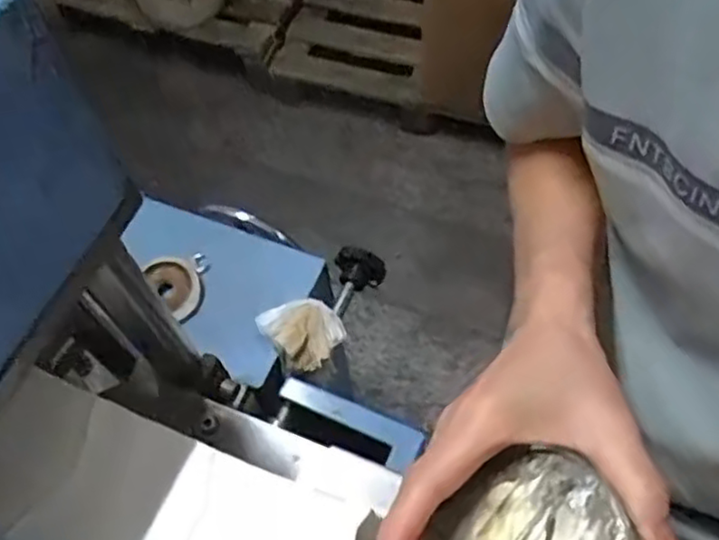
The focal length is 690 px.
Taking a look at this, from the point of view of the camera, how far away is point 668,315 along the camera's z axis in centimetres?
39.3

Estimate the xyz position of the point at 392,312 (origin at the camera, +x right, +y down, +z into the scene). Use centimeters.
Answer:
(7.7, 9.8, 161.1)

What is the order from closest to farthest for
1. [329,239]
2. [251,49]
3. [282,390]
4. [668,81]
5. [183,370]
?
[668,81] < [183,370] < [282,390] < [329,239] < [251,49]

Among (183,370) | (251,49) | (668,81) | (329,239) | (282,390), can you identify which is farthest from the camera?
(251,49)

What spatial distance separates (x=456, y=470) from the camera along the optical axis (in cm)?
30.0

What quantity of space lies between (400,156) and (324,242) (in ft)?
1.17

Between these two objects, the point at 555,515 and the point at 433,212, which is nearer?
the point at 555,515

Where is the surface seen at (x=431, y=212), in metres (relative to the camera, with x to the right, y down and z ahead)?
(0.185, -0.148, 1.781)

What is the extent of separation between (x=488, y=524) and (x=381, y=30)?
1787mm

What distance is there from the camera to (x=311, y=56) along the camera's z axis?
1787 millimetres

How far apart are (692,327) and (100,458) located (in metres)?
0.34

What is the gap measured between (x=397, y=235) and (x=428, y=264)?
0.11 metres

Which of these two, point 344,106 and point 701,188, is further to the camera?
point 344,106

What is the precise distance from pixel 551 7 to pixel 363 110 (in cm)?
151.0

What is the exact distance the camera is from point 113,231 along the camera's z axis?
398mm

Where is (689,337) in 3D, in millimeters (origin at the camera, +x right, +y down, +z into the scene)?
(183, 37, 384)

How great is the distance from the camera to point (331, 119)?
1.75 m

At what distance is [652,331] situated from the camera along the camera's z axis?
16.62 inches

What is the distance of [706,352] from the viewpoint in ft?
1.24

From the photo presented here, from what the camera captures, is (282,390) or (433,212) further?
(433,212)

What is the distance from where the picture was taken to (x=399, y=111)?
1.83m

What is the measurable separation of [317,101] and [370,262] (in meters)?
1.04

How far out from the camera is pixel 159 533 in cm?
38.5
